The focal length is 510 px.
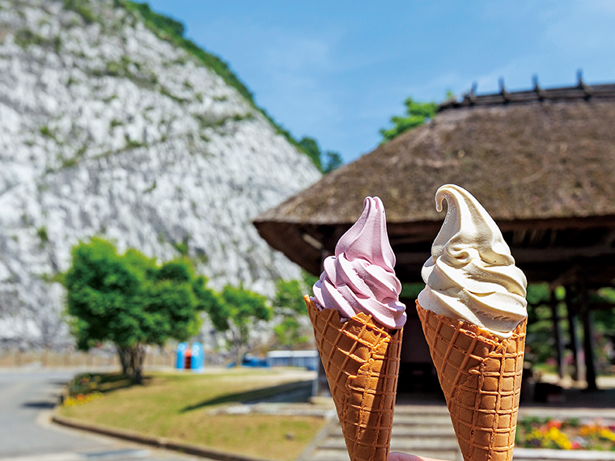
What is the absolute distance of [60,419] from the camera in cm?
1585

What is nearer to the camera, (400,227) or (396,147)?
(400,227)

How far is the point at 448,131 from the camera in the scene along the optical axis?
13.2 metres

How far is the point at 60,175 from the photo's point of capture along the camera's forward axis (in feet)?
172

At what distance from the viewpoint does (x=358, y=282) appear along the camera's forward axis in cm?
258

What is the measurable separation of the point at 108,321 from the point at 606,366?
2256 centimetres

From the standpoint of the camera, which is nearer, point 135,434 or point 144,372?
point 135,434

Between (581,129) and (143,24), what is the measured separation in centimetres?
7352

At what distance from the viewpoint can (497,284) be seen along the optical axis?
241 cm

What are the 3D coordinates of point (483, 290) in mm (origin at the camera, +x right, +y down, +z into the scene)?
(821, 281, 2365)

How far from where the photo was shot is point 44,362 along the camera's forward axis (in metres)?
41.4

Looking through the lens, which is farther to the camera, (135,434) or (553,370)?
(553,370)

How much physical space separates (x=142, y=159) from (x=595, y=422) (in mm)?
55089

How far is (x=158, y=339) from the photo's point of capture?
2197cm

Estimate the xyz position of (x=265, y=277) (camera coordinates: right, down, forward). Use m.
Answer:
(-4.93, 5.40, 58.78)

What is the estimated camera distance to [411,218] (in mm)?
10219

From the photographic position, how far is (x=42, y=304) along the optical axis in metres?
46.3

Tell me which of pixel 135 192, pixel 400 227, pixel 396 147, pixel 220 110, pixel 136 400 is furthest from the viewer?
pixel 220 110

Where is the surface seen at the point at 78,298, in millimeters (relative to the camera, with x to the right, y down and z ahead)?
(-9186, 2706, 20297)

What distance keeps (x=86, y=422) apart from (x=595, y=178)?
48.9ft

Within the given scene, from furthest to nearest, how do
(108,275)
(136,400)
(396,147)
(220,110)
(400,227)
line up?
(220,110), (108,275), (136,400), (396,147), (400,227)

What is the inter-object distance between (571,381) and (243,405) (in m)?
11.5

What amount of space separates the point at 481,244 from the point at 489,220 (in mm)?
127
